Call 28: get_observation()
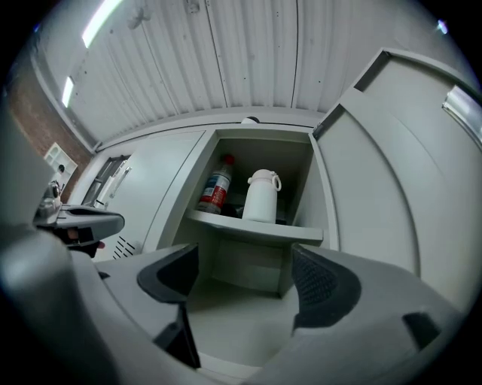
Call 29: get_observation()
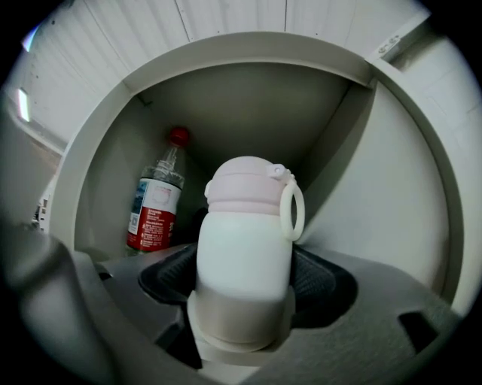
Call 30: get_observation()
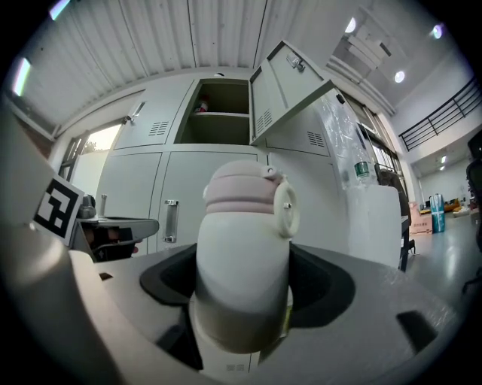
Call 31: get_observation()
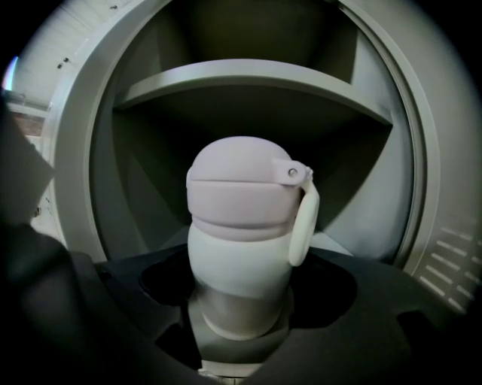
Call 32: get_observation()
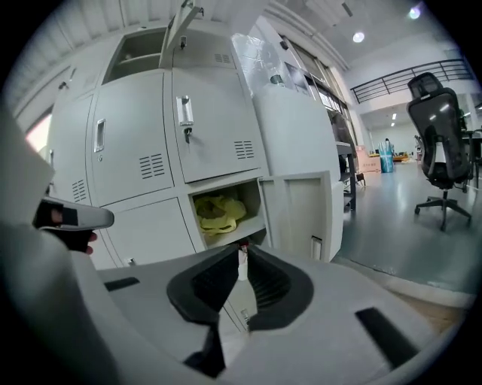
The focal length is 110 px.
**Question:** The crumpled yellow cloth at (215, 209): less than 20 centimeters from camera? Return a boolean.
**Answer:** False

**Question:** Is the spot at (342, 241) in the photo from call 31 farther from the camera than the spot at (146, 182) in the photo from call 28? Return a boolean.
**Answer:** False

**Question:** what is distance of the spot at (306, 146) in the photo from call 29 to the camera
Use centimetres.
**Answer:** Around 17.8 centimeters

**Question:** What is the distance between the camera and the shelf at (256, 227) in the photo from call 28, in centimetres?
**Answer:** Around 19.4 centimeters

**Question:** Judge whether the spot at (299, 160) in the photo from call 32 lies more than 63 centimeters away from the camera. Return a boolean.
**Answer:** False

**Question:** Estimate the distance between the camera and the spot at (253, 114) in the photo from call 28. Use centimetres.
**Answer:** Around 102.1 centimeters

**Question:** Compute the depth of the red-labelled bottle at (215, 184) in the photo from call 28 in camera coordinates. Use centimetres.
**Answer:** Around 30.7 centimeters

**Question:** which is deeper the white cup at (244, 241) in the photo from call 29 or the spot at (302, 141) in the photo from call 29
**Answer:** The spot at (302, 141) in the photo from call 29

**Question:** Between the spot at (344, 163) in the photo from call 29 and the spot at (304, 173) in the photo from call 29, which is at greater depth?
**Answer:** The spot at (304, 173) in the photo from call 29

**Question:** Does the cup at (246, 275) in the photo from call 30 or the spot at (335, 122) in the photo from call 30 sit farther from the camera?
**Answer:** The spot at (335, 122) in the photo from call 30

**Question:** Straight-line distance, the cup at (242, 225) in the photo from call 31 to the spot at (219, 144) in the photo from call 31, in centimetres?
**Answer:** Around 4.5 centimeters

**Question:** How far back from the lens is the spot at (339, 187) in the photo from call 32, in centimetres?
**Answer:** Around 53.2 centimeters

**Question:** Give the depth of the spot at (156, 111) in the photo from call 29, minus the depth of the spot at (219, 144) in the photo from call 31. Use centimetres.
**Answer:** 6.6 centimeters

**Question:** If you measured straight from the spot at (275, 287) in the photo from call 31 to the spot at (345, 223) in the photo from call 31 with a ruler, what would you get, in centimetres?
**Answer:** Around 19.0 centimeters

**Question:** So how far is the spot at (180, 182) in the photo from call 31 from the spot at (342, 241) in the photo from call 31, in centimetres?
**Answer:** Around 33.2 centimeters

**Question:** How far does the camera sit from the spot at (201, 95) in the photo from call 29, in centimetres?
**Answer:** Around 10.9 centimeters

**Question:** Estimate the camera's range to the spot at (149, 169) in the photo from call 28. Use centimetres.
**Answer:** Around 23.9 centimeters

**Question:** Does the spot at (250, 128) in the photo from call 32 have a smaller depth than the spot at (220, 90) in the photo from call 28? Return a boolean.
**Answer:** True

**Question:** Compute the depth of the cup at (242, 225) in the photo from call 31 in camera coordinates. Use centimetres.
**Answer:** Around 5.6 centimeters

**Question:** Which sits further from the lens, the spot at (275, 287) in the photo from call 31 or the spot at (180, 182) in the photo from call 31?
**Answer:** The spot at (180, 182) in the photo from call 31

